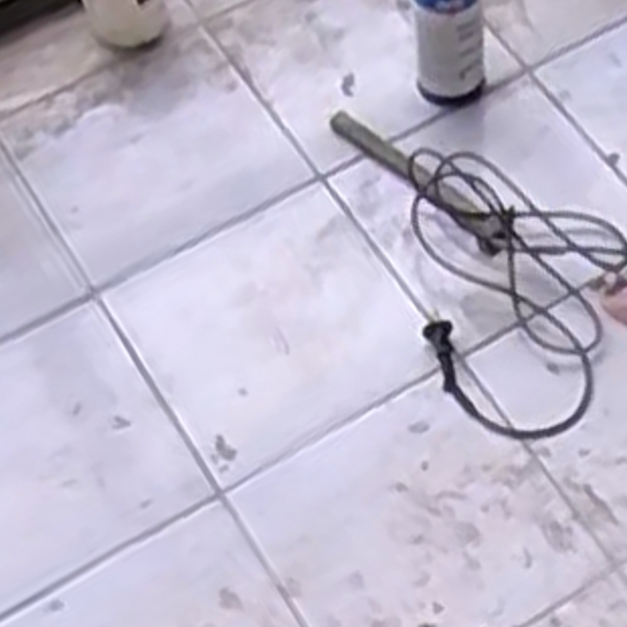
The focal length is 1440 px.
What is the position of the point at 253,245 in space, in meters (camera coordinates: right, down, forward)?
(-0.073, -0.084, 1.834)

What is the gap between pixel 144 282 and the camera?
1829mm

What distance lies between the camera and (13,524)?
164.4 cm

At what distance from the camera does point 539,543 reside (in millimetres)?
1534

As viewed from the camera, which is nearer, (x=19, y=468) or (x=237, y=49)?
(x=19, y=468)

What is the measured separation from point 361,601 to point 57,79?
89.4 centimetres

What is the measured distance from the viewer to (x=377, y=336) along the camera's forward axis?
172.4 cm

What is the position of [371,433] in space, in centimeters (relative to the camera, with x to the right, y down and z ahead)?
(6.6, 13.7, 164.4)

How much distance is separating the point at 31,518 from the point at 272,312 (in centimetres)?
37.1

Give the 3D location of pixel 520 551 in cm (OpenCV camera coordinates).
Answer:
(22.2, 25.5, 152.8)

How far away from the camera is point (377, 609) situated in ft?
4.942

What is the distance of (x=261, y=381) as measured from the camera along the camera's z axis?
169.9 centimetres

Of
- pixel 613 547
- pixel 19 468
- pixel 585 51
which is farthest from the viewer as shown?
pixel 585 51

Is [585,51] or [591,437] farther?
[585,51]

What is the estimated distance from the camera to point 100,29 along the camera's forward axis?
2009 mm

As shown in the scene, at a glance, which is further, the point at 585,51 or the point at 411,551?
the point at 585,51

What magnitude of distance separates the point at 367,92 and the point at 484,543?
68.8 cm

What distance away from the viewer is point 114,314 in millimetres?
1793

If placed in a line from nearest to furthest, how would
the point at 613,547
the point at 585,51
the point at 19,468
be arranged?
the point at 613,547 → the point at 19,468 → the point at 585,51

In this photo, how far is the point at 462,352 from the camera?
66.22 inches

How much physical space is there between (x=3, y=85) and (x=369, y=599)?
3.040 feet

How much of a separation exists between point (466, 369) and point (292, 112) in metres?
0.472

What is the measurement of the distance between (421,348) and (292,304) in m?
0.178
